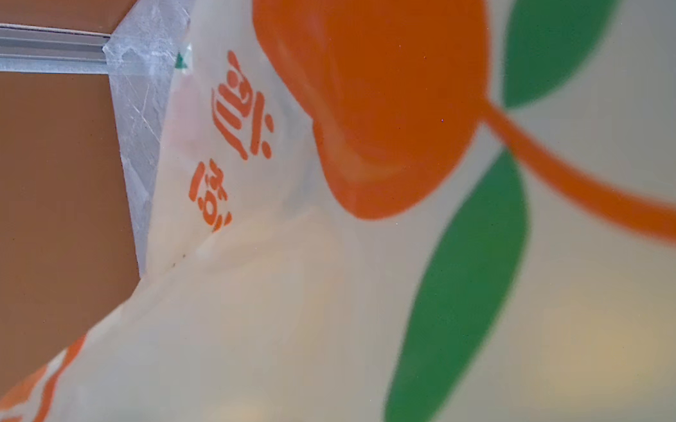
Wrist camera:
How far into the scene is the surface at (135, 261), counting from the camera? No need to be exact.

0.64 metres.

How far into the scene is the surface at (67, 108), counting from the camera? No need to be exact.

0.59 metres.

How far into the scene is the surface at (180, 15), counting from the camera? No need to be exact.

0.38 metres.

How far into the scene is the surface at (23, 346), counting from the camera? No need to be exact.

0.55 metres.

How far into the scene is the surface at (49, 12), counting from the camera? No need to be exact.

0.51 metres.

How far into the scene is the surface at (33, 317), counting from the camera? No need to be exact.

0.56 metres.

